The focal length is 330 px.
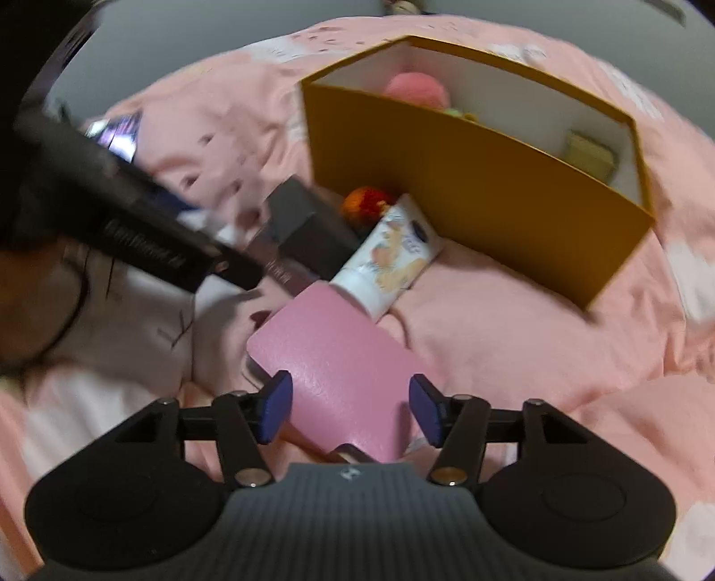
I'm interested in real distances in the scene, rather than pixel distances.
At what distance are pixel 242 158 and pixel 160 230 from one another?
7.57 inches

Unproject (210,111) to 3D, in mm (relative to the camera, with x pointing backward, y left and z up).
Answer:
(-263, 139, 184)

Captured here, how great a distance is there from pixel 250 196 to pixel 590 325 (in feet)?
0.937

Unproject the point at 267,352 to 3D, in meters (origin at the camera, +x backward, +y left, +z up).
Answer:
(-0.164, 0.044, -0.025)

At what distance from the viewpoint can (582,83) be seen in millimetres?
473

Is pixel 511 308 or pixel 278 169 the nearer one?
pixel 511 308

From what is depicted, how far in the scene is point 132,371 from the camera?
14.7cm

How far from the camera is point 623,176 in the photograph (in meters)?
0.237

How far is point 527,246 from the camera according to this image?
236 millimetres

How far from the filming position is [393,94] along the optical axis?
13.28 inches

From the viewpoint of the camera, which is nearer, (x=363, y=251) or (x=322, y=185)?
(x=363, y=251)

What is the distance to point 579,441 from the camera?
6.1cm

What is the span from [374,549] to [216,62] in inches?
25.21

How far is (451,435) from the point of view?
0.073 metres

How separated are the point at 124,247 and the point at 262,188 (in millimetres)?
207

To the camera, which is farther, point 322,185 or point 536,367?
point 322,185

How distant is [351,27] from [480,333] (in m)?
0.862

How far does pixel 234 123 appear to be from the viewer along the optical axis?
0.284m

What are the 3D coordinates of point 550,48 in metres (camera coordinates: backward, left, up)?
(-0.553, -0.501, 0.649)

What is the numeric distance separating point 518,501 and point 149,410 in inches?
3.54

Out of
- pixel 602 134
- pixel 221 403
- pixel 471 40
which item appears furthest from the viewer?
pixel 471 40

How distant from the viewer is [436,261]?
0.259 m

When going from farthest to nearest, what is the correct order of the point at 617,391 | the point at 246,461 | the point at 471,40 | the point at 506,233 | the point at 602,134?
the point at 471,40 → the point at 602,134 → the point at 506,233 → the point at 617,391 → the point at 246,461
